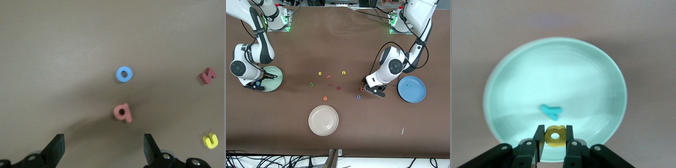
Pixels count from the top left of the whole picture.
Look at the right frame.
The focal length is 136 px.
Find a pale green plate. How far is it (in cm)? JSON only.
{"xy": [522, 70], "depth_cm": 18.3}
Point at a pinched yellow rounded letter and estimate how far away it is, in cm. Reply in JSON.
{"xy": [554, 136], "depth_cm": 15.9}
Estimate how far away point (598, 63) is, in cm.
18.8
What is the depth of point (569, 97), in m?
0.211
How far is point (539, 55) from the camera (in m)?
0.177
